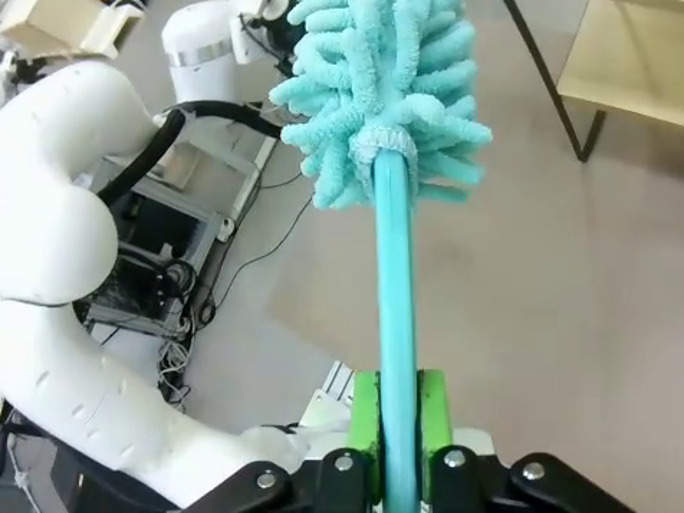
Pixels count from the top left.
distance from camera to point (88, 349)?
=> The depth is 45.6 cm.
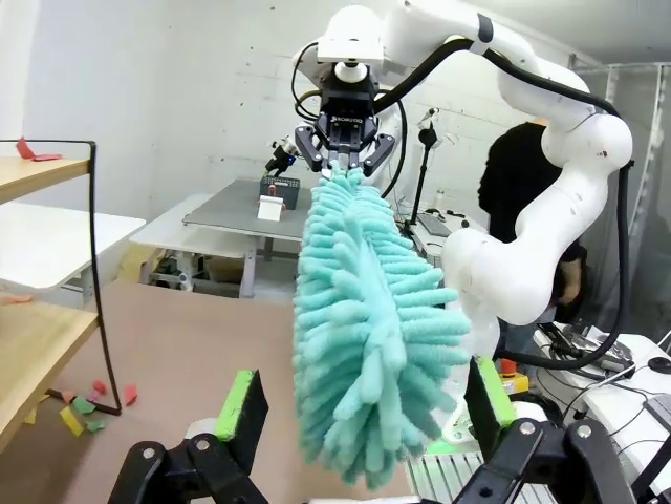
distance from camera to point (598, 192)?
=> The depth is 55.5 cm.
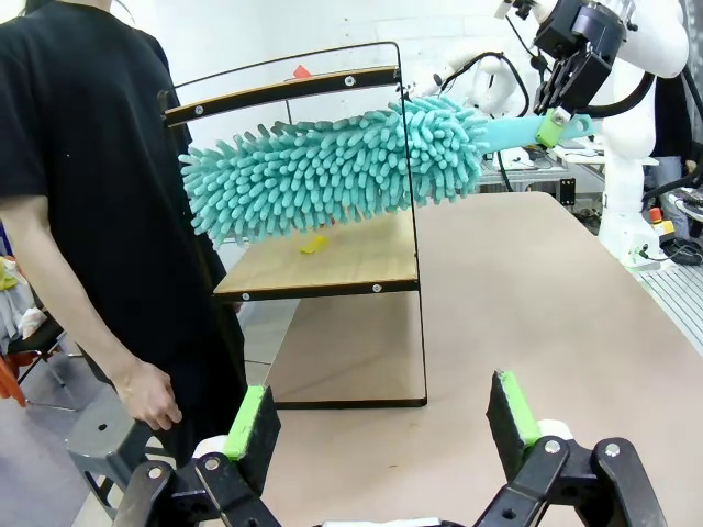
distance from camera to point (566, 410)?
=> The depth is 37.3 cm.
